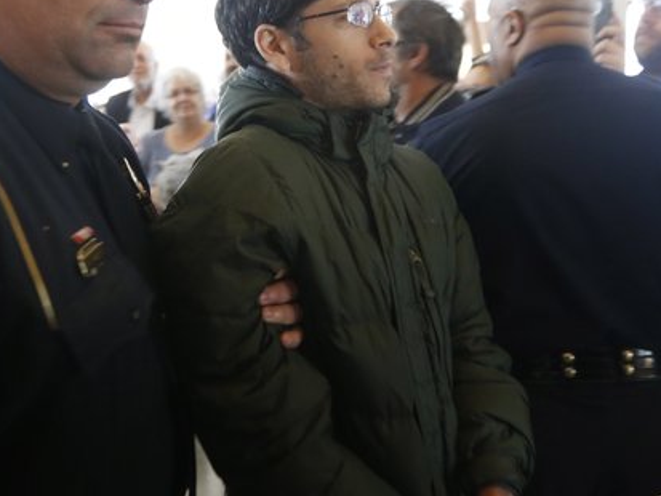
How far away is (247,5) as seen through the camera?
134 centimetres

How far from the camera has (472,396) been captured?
1339 millimetres

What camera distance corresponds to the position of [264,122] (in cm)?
123

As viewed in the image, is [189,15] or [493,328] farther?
[189,15]

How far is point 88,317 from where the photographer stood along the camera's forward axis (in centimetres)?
79

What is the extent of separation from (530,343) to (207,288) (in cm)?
83

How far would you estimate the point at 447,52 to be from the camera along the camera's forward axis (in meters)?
2.52

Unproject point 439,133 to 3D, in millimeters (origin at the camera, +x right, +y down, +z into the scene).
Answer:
(265, -284, 1682)

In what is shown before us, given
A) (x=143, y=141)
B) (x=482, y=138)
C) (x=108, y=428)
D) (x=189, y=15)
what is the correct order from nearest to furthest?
1. (x=108, y=428)
2. (x=482, y=138)
3. (x=143, y=141)
4. (x=189, y=15)

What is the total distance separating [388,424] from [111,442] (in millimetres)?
483

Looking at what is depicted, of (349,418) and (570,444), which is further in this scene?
(570,444)

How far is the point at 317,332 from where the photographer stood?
114 cm

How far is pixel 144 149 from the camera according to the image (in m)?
4.00

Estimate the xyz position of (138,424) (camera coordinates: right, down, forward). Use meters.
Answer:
(-0.25, 0.23, 0.90)

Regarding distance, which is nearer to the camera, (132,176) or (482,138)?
(132,176)

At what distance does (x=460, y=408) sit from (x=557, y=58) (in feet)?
2.71

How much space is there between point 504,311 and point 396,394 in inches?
20.2

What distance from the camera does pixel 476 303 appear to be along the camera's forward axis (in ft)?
4.69

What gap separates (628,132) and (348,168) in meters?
0.68

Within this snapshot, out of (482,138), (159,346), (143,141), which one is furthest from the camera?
(143,141)

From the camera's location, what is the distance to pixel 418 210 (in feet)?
4.33

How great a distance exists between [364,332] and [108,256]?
46 centimetres

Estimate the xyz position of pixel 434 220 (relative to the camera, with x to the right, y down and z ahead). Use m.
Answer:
(0.20, -0.06, 1.35)
